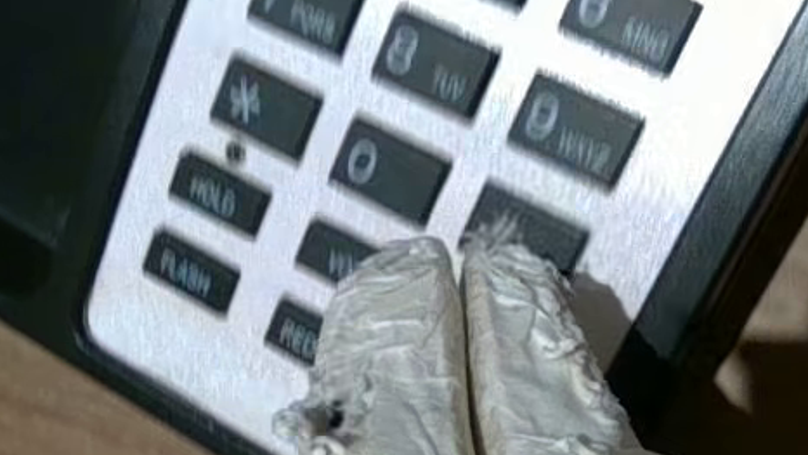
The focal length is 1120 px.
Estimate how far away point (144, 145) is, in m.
0.16
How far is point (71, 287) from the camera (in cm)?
16.6
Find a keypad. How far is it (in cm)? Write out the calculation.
Position in the image: (441, 44)
Edges: (384, 41), (484, 86)
Span in pixels = sqrt((484 - 384)^2 + (86 - 41)^2) = 110 px
Real span ≈ 1.4 cm
Depth = focal length * real span / span in pixels = 1120 * 1.4 / 110 = 14.3 cm
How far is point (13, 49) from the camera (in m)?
0.18
